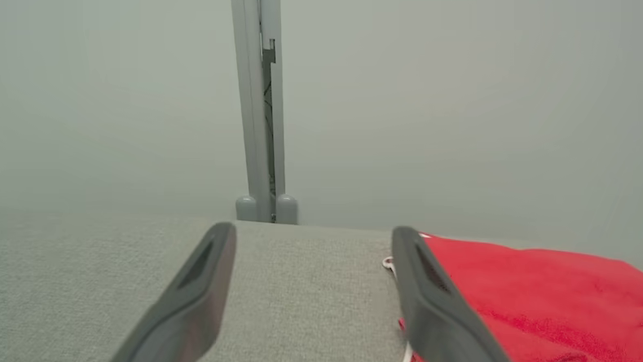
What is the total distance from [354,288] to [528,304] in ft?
0.405

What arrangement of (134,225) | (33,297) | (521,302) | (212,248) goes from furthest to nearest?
(134,225) > (33,297) > (521,302) > (212,248)

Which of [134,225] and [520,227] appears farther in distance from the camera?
[520,227]

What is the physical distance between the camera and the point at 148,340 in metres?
0.068

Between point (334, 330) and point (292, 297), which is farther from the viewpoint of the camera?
point (292, 297)

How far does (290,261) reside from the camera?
1.129ft

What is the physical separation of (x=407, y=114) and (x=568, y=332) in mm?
434

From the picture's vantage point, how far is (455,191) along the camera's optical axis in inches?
26.10

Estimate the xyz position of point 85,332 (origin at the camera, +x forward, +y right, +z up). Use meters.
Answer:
(0.257, -0.160, -0.102)

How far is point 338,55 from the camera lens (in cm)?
59.9

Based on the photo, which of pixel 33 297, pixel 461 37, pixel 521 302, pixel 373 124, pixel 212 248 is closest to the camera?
pixel 212 248

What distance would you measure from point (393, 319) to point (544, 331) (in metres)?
0.095

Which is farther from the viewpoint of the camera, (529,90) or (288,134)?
(288,134)

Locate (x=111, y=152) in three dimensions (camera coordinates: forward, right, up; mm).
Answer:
(706, -373, 52)

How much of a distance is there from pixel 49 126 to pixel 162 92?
9.40 inches

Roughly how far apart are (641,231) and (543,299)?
0.535m

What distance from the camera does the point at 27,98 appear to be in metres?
0.685

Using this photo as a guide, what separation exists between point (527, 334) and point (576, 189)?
50.8cm

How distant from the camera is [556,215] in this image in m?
0.654

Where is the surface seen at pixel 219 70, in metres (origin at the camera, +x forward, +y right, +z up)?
(0.622, -0.156, 0.168)

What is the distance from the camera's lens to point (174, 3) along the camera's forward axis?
1.929 ft

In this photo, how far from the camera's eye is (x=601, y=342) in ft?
0.749

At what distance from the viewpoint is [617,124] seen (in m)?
0.581
